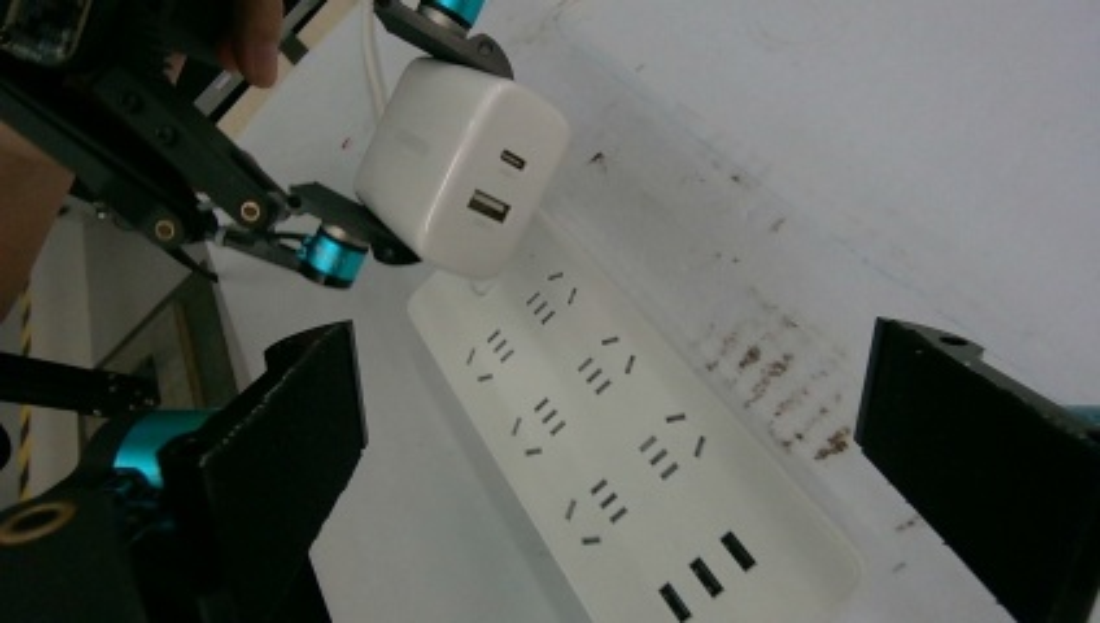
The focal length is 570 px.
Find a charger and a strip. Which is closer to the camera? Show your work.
Charger: at (460, 162), depth ≈ 12.8 cm
Strip: at (623, 455), depth ≈ 21.4 cm
Compare the depths: 12.8 < 21.4
Answer: charger
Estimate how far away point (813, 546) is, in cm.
17.7
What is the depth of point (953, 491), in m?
0.079
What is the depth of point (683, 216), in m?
0.268
